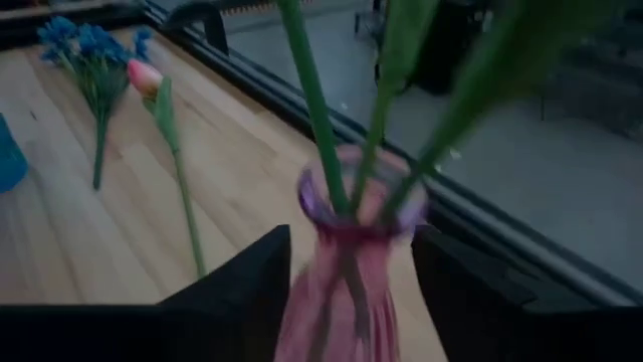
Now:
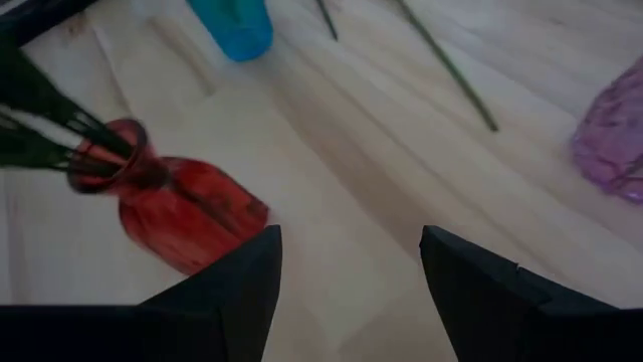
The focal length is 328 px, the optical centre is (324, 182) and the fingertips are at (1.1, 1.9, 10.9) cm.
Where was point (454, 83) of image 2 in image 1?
[195, 271]
